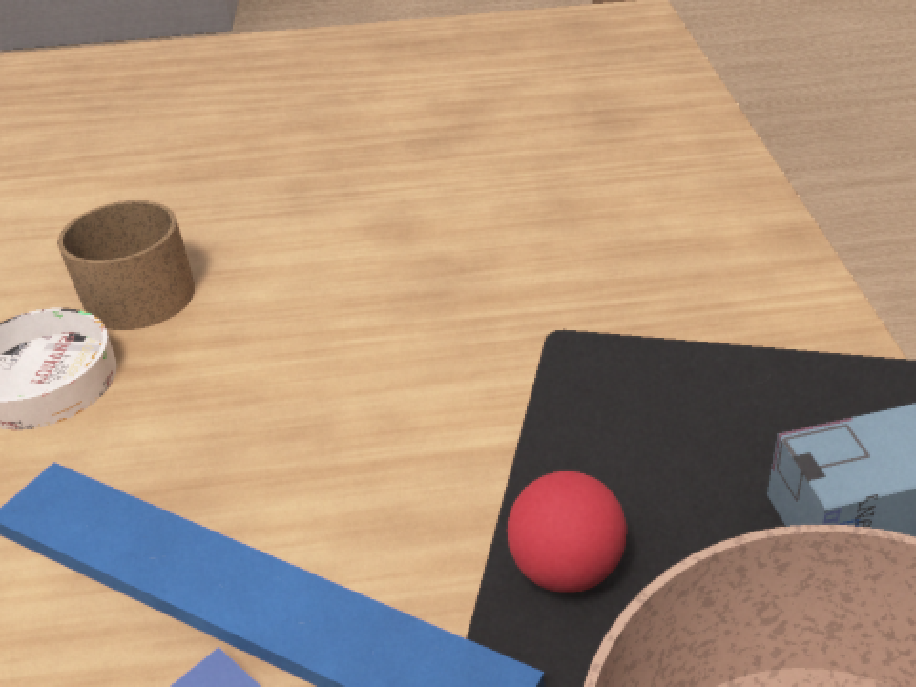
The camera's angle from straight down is 51°.
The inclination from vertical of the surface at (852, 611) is 10°.
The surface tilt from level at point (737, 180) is 0°.
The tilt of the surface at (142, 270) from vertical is 0°.
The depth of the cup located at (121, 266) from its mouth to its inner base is 33 millimetres.
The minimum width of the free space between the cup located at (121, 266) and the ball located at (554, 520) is 228 millimetres.
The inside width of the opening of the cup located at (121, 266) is 50 millimetres.
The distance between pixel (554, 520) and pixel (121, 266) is 257 millimetres.
